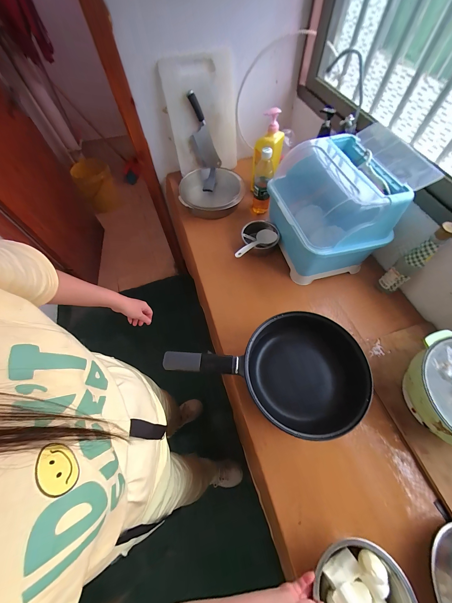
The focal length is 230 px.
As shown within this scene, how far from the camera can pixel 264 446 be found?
0.545 m

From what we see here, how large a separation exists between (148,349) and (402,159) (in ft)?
4.773

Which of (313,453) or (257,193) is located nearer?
(313,453)

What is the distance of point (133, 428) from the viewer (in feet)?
1.110

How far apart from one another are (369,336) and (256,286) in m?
0.384

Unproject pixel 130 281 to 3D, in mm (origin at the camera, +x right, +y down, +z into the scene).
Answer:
(-746, -157, 1751)

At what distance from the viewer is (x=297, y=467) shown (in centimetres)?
53.2

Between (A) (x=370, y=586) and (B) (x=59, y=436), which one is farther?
(A) (x=370, y=586)

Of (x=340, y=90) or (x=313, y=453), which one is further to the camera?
(x=340, y=90)

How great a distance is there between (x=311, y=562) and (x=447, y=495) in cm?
32.1

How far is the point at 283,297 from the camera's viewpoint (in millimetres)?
779

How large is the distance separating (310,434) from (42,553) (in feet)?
1.372

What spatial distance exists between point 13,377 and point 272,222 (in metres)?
0.813

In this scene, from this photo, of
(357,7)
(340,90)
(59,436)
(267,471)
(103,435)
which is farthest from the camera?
(340,90)

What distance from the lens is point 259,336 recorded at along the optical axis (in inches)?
23.26

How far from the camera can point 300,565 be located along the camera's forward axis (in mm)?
428

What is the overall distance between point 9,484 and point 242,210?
2.991 feet

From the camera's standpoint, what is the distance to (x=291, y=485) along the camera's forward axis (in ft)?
1.682

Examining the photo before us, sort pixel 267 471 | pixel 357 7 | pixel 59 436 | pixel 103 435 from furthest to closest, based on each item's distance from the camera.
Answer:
pixel 357 7, pixel 267 471, pixel 103 435, pixel 59 436

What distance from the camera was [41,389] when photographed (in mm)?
196

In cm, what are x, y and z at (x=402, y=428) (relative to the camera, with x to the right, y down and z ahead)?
(42.3, 30.3, 53.9)

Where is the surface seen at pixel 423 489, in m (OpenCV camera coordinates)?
(0.432, 0.411, 0.491)

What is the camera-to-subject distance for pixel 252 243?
0.762 meters
